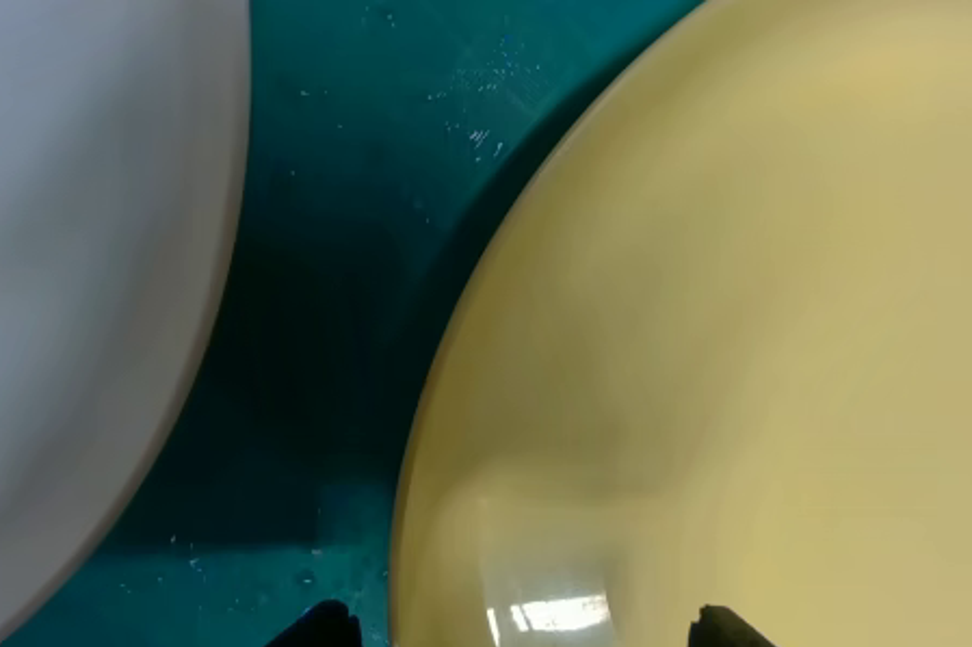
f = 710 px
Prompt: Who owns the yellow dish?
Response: The photo can't show who owns the yellow dish, so I can't tell.

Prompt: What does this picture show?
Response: It shows a close view of parts of a yellow dish and a white dish on a teal surface, with dark gripper tips at the bottom.

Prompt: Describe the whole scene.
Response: A large, smooth yellow dish fills much of the right side, with a bright reflection near the bottom. Part of a white dish is visible on the left, and both rest on a dark teal surface with small pale specks. Two dark gripper tips poke in at the bottom edge.

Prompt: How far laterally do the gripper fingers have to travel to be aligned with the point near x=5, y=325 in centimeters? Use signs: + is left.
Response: +6.5

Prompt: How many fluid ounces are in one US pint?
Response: One US pint is 16 US fluid ounces.

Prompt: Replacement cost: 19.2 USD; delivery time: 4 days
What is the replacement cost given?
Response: 19.2 USD

